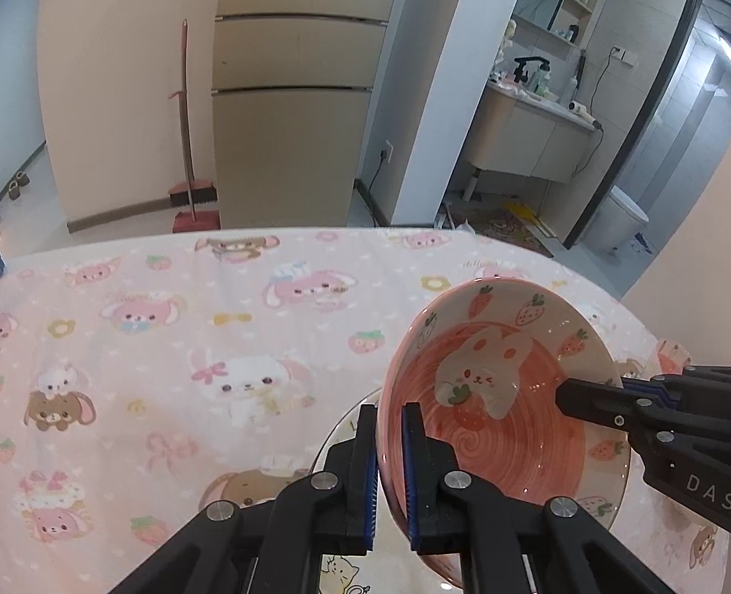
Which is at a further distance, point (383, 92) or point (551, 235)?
point (551, 235)

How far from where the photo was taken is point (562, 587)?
40mm

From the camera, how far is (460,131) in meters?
1.29

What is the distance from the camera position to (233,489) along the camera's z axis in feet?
0.63

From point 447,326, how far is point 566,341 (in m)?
0.06

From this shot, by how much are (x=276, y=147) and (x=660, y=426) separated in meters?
1.18

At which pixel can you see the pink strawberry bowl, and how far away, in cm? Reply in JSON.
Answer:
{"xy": [502, 394], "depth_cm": 15.8}

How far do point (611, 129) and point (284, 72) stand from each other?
177.1 centimetres

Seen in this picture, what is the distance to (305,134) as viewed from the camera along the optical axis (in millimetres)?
1044

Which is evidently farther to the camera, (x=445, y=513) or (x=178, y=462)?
(x=178, y=462)

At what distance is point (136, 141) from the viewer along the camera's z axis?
3.794ft

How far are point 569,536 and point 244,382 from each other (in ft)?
0.81

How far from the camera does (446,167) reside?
4.674ft

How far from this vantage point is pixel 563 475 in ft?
0.42

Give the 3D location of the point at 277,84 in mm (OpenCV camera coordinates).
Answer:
(-280, -658, 884)

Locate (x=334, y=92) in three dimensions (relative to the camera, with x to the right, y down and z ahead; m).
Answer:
(-0.108, -0.657, 0.954)

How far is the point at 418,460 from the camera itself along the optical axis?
84 millimetres

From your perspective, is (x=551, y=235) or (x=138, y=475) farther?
(x=551, y=235)
